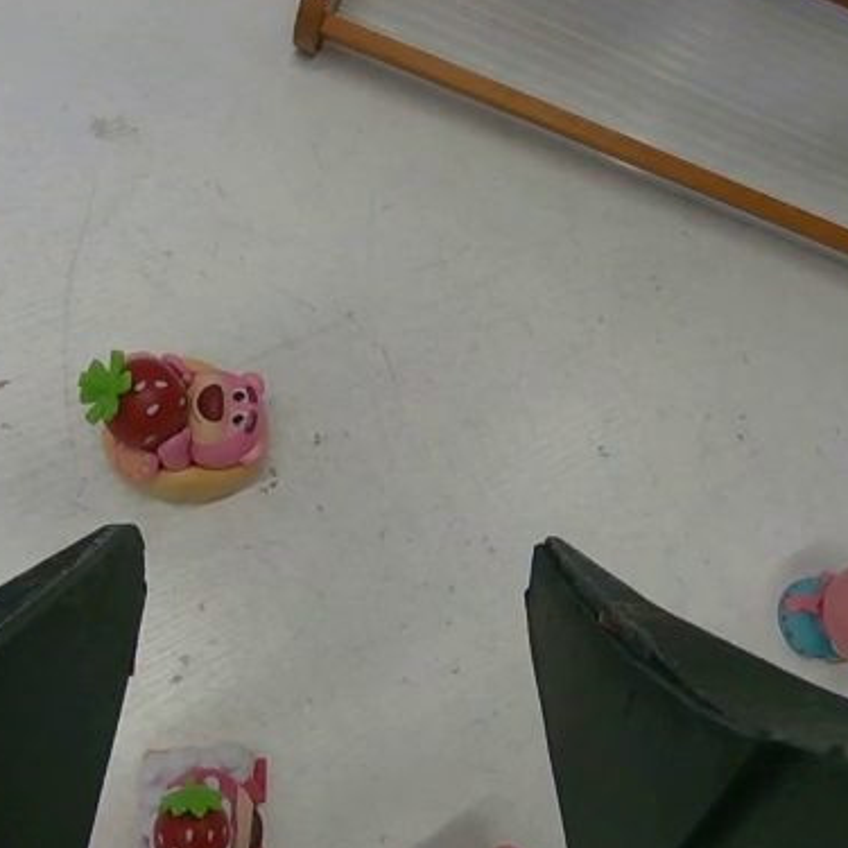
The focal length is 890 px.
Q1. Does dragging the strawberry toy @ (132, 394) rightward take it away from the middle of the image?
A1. no

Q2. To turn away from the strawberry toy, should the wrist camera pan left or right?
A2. right

